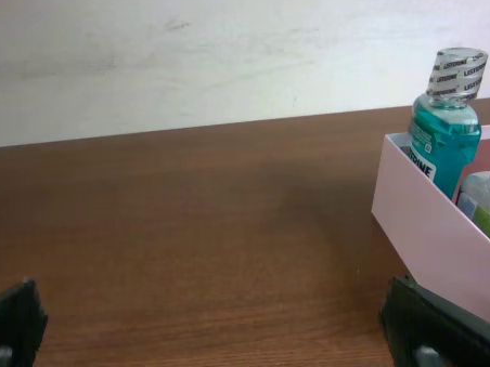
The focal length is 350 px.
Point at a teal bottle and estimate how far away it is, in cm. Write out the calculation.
Pixel: (445, 129)
Opposite edges: (412, 114), (479, 126)
Span in pixels = √((479 - 412)² + (126 - 114)²) = 68 px
Actual span ≈ 4.8 cm
Distance = focal length · actual span / span in pixels = 350 · 4.8 / 68 = 24.7 cm
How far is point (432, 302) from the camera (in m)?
0.076
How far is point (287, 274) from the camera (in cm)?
31.4
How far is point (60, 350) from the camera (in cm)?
26.9
